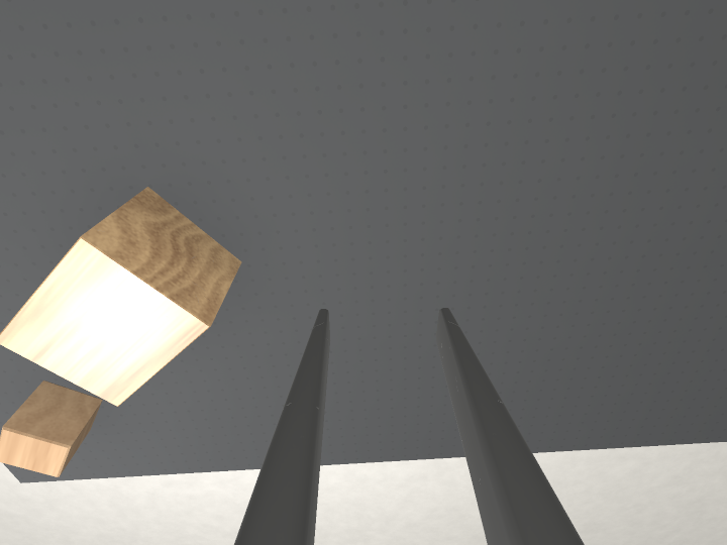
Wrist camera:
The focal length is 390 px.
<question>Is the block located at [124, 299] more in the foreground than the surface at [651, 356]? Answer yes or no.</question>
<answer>Yes</answer>
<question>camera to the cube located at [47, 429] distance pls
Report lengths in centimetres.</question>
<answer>21.5</answer>
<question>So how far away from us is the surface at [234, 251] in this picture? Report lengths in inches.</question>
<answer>7.5</answer>
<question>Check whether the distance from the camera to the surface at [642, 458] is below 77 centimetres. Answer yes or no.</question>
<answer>No</answer>
